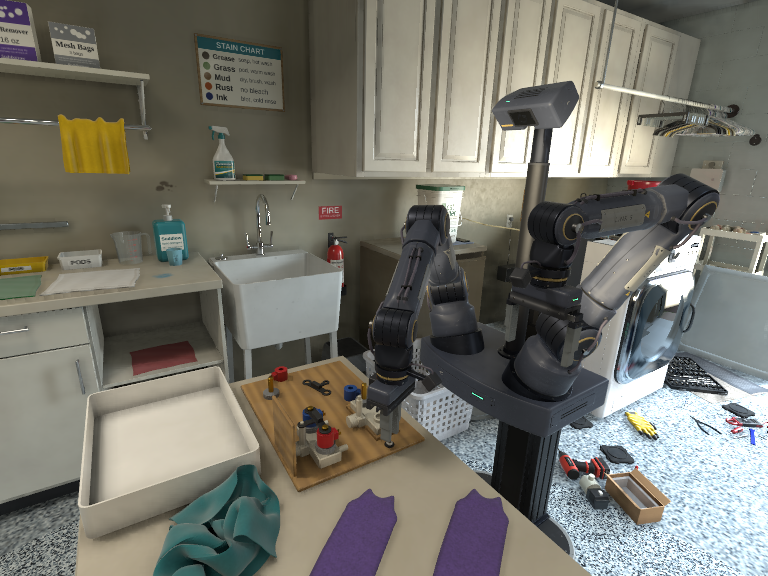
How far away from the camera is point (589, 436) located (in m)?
2.272

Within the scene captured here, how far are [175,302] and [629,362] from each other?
8.343ft

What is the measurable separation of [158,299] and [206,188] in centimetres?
65.5

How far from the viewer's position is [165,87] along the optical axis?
2025 mm

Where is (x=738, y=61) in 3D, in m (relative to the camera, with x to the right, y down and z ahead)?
(2.754, -1.759, 3.219)

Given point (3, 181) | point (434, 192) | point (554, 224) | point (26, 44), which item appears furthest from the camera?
point (434, 192)

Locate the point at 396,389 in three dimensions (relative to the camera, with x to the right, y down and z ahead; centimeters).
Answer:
(2.3, 18.8, 76.6)

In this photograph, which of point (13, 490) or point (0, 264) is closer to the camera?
point (13, 490)

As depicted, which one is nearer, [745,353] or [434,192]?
[434,192]

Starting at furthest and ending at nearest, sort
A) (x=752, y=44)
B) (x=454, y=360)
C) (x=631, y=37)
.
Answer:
(x=752, y=44)
(x=631, y=37)
(x=454, y=360)

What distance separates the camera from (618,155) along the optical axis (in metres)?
3.217

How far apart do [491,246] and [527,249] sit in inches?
99.71

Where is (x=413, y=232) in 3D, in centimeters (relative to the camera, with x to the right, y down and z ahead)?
(6.4, -12.1, 90.1)

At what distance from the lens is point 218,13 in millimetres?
2059

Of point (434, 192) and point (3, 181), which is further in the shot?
point (434, 192)

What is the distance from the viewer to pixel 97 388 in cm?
168.0

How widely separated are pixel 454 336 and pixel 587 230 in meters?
0.585

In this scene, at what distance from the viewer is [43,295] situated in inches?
60.45

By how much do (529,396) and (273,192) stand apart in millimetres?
1949

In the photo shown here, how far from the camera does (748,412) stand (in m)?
2.507

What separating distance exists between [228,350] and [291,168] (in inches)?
44.38

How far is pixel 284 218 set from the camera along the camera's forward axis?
251.8 centimetres

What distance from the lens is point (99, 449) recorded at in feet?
2.672
